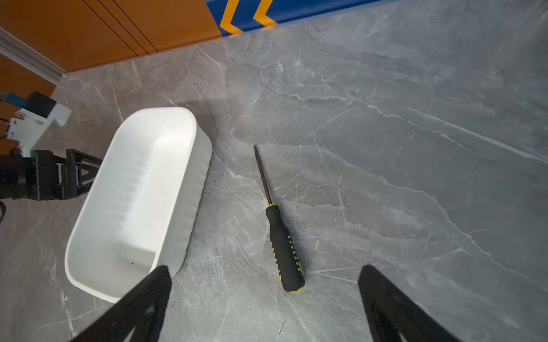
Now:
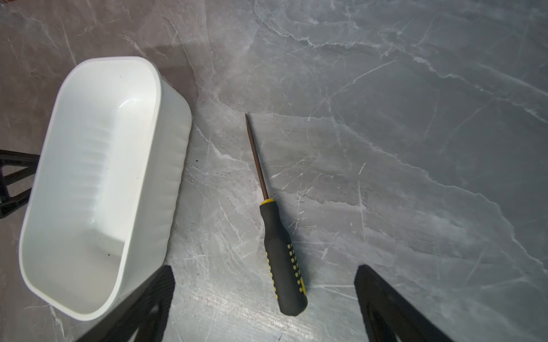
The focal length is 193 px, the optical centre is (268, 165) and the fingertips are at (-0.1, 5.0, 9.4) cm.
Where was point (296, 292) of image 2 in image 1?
[295, 270]
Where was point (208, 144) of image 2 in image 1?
[225, 168]
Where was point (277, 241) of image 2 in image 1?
[280, 232]
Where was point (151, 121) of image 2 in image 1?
[188, 150]
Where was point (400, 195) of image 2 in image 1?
[368, 196]
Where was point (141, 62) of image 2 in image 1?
[181, 110]
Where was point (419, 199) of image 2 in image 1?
[382, 198]
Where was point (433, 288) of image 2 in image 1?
[399, 264]
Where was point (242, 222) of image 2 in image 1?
[251, 225]
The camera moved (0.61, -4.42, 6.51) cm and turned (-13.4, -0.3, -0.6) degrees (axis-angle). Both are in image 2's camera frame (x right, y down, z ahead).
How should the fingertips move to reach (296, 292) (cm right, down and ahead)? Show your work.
Match in image 1: (295, 270)
Lens distortion: small
Corrected for the turn = (295, 270) rotated by (13.4, 0.3, 0.6) degrees = (293, 218)
Parallax in y = 218 - 292 = -74 px
Pixels from centre = 218 - 165 = 53 px
Depth = (focal length * move down - pixels from centre * move ahead) / parallax = (193 * (-4.42) - 53 * 6.51) / (-74) = (-853.06 - 345.03) / (-74) = -1198.09 / (-74) = 16.2 cm
Right of the camera ≈ 2.4 cm
Down from the camera ≈ 10.0 cm
Offset = (right, down, depth) - fingertips = (2.4, 10.0, 16.2) - (-0.1, 5.0, 9.4) = (2.5, 5.0, 6.8) cm
Would closing now pinch that exact spot? no
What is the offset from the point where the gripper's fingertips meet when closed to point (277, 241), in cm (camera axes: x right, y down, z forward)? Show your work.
Match in image 1: (280, 232)
Lens distortion: small
Corrected for the turn = (280, 232) rotated by (13.4, 0.3, 0.6) degrees = (280, 185)
Parallax in y = 185 - 241 = -56 px
Pixels from centre = 185 - 165 = 20 px
Depth = (focal length * move down - pixels from centre * move ahead) / parallax = (193 * (-4.42) - 20 * 6.51) / (-56) = (-853.06 - 130.2) / (-56) = -983.26 / (-56) = 17.6 cm
Right of the camera ≈ 0.8 cm
Down from the camera ≈ 6.5 cm
Offset = (right, down, depth) - fingertips = (0.8, 6.5, 17.6) - (-0.1, 5.0, 9.4) = (0.9, 1.5, 8.2) cm
Would closing now pinch that exact spot? no
